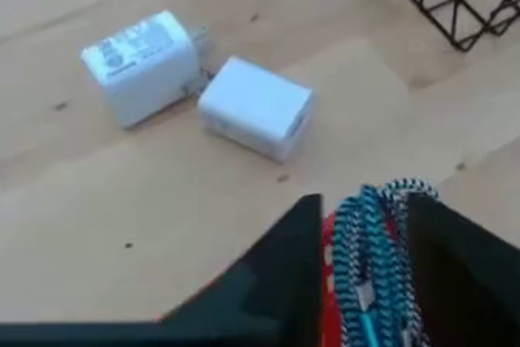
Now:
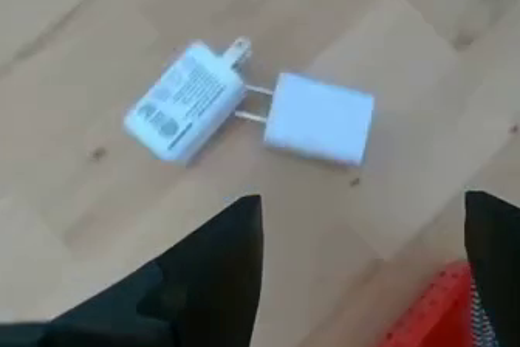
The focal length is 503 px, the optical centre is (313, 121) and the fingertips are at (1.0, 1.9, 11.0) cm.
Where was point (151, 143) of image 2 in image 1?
[96, 68]
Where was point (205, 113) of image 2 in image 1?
[149, 57]
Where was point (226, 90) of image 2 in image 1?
[175, 44]
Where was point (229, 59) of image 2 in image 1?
[190, 32]
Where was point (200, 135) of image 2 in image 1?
[140, 77]
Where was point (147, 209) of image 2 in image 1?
[80, 160]
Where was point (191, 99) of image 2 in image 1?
[142, 45]
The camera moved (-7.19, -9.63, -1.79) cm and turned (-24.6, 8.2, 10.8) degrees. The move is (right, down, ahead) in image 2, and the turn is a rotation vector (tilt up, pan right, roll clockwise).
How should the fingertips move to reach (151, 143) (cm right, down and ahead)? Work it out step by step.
Match in image 1: (96, 68)
Lens distortion: small
Without the rotation = (96, 68) rotated by (24.6, -8.2, -10.8) degrees = (-66, -128)
Disparity in y = -128 - 143 = -271 px
Pixels from centre = -128 - 121 = -249 px
Depth = (focal length × move down - pixels from centre × move ahead) / disparity = (503 × (-9.63) - (-249) × (-1.79)) / (-271) = (-4843.89 - 445.71) / (-271) = -5289.6 / (-271) = 19.5 cm
Right of the camera = (x - centre x) × depth / focal length = (151 - 313) × 19.5 / 503 = -6.3 cm
Down from the camera = (y - centre y) × depth / focal length = (143 - 121) × 19.5 / 503 = 0.9 cm
From the fingertips = (right, down, depth) - fingertips = (-6.3, 0.9, 19.5) - (1.0, 1.9, 11.0) = (-7.3, -1.0, 8.5) cm
Is that point where the fingertips would close? no
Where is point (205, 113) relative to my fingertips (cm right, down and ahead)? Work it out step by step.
Match in image 1: (149, 57)
Lens distortion: small
Without the rotation = (149, 57) rotated by (24.6, -8.2, -10.8) degrees = (-4, -153)
Disparity in y = -153 - 113 = -266 px
Pixels from centre = -153 - 121 = -274 px
Depth = (focal length × move down - pixels from centre × move ahead) / disparity = (503 × (-9.63) - (-274) × (-1.79)) / (-266) = (-4843.89 - 490.46) / (-266) = -5334.35 / (-266) = 20.1 cm
Right of the camera = (x - centre x) × depth / focal length = (205 - 313) × 20.1 / 503 = -4.3 cm
Down from the camera = (y - centre y) × depth / focal length = (113 - 121) × 20.1 / 503 = -0.3 cm
From the fingertips = (right, down, depth) - fingertips = (-4.3, -0.3, 20.1) - (1.0, 1.9, 11.0) = (-5.3, -2.2, 9.1) cm
Is that point where the fingertips would close? no
